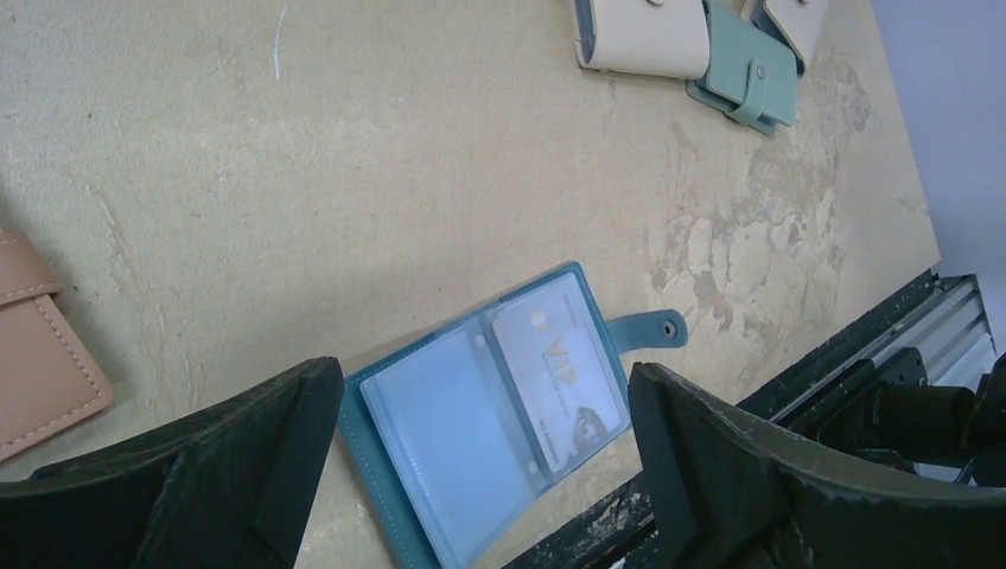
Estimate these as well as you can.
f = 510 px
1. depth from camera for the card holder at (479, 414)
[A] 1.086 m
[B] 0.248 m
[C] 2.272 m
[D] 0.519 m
B
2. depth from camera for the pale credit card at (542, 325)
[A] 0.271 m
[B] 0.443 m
A
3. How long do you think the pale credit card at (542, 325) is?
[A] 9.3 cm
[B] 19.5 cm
A
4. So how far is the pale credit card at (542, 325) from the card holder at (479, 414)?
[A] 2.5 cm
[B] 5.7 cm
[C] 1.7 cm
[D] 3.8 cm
B
